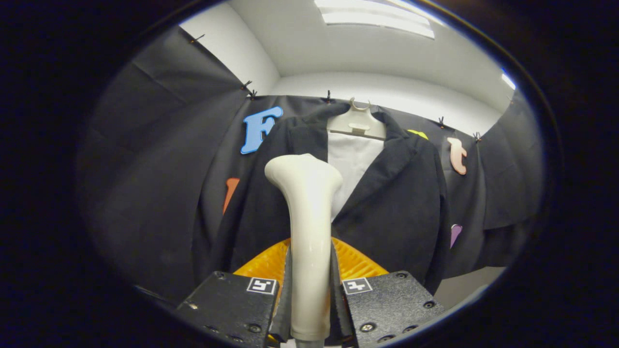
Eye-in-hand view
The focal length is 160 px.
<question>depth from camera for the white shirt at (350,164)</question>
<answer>10.2in</answer>
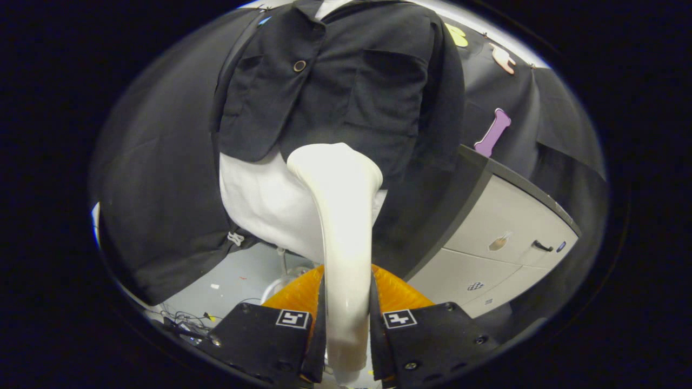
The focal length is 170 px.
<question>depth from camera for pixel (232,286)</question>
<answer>21.8in</answer>
